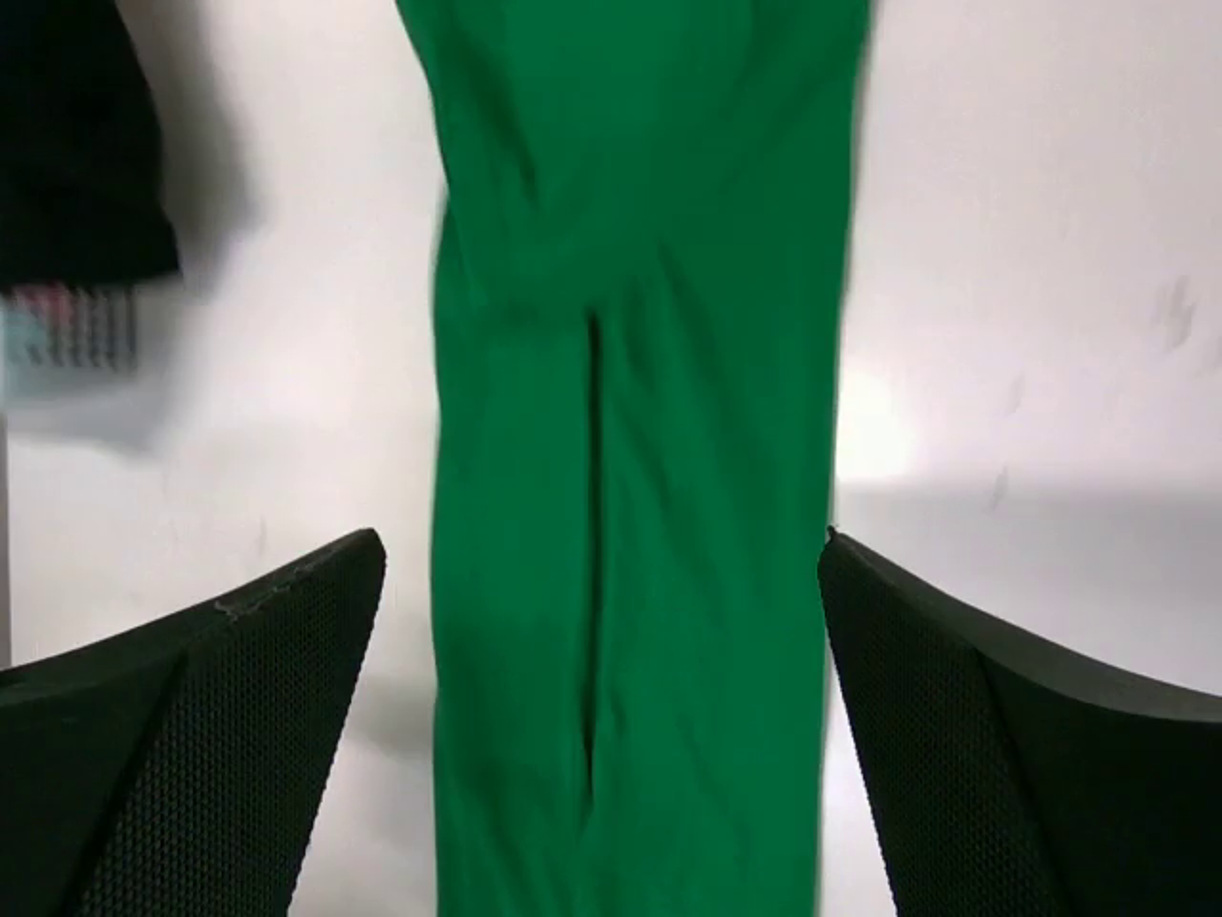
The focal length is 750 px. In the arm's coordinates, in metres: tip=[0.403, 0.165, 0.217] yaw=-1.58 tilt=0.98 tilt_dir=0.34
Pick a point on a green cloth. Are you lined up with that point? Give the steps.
Green cloth: at (646, 153)
Going straight down, the gripper lands at: (822, 507)
Gap right in the picture ≈ -0.081 m
Gap up in the picture ≈ 0.165 m
Picture right, in the arm's axes = (cos(yaw), sin(yaw)) = (cos(-1.58), sin(-1.58)) = (-0.009, -1.000)
Picture up, in the arm's axes = (-sin(yaw), cos(yaw)) = (1.000, -0.009)
Move = gap right × picture right + gap up × picture up = -0.081 × (-0.009, -1.000) + 0.165 × (1.000, -0.009) = (0.166, 0.080) m
Target = tip + move = (0.403, 0.165) + (0.166, 0.080) = (0.569, 0.245) m
Distance to move = √(0.166² + 0.080²) = 0.184 m
Lined up (within 0.02 m)? 0.184 ≥ 0.02, so no
